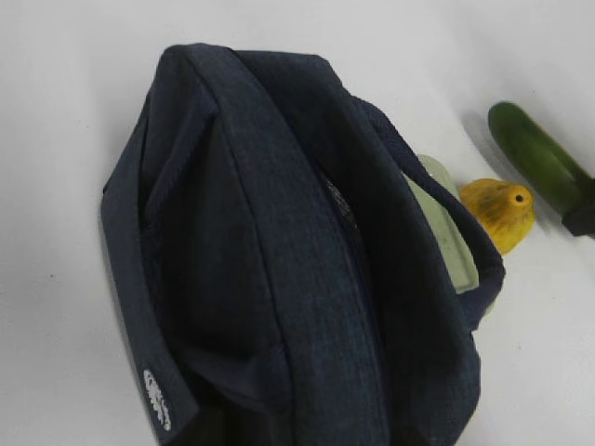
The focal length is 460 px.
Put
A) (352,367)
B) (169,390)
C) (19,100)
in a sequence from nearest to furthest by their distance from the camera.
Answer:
(352,367) < (169,390) < (19,100)

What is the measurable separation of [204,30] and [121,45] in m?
0.085

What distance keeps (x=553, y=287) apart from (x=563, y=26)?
39.9 cm

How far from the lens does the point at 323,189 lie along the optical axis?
0.722ft

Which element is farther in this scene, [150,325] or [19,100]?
[19,100]

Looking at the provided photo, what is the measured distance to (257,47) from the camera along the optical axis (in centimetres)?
48.0

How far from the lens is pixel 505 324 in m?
0.434

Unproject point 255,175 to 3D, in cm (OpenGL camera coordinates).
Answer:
(-2.0, 1.5, -21.2)

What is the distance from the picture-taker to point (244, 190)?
0.210m

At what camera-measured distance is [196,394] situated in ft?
0.816

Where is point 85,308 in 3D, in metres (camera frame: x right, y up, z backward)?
(-0.156, -0.074, -0.339)

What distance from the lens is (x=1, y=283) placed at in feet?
1.085

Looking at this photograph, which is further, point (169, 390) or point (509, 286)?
point (509, 286)

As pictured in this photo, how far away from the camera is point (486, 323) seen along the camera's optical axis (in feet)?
1.409

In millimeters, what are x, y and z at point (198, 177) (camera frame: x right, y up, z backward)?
(-54, 17, -249)

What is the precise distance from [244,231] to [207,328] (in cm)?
7.1

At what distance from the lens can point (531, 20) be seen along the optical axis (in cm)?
63.1

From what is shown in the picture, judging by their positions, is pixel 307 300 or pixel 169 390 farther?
pixel 169 390

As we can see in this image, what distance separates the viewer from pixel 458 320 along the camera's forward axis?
0.210m

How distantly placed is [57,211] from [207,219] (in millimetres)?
183

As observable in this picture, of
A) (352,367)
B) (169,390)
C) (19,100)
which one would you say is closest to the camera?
(352,367)

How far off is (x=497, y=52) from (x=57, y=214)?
536mm

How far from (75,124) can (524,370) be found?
0.454 m
